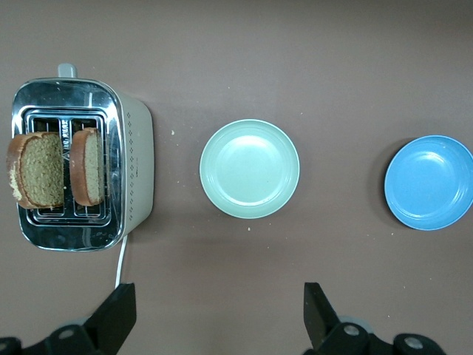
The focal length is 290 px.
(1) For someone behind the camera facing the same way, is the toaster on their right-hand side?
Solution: no
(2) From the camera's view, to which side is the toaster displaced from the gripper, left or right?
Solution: left
